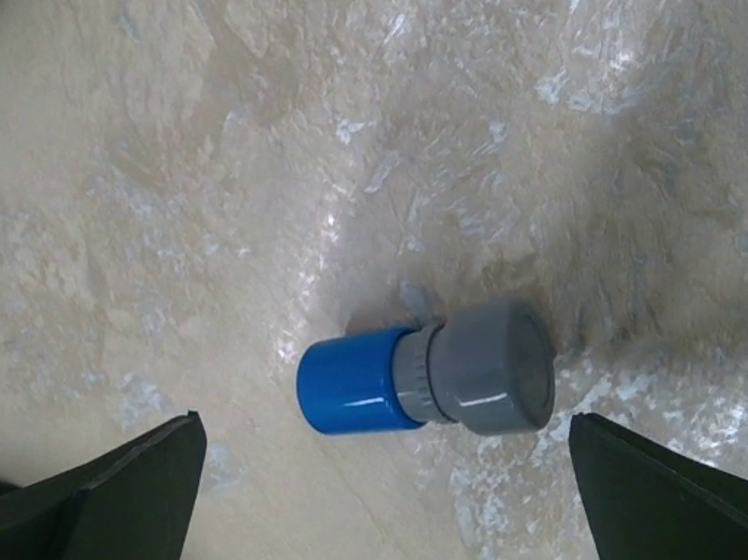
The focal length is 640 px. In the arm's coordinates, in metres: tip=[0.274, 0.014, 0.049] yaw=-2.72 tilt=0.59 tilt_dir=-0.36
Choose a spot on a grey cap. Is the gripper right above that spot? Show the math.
Grey cap: pixel (474, 364)
Going straight down, the gripper lands at: (410, 402)
Offset right in the image ≈ 0.016 m
Offset up in the image ≈ 0.014 m
Image right, in the arm's axes = (cos(yaw), sin(yaw)) = (cos(-2.72), sin(-2.72)) = (-0.912, -0.409)
Image up, in the arm's axes = (-sin(yaw), cos(yaw)) = (0.409, -0.912)
Move = offset right × image right + offset up × image up = 0.016 × (-0.912, -0.409) + 0.014 × (0.409, -0.912) = (-0.009, -0.019) m
Target = tip + move = (0.274, 0.014) + (-0.009, -0.019) = (0.265, -0.005) m
Length of the move = √((-0.009)² + (-0.019)²) = 0.021 m
Lined up (within 0.02 m)? 0.021 ≥ 0.02, so no
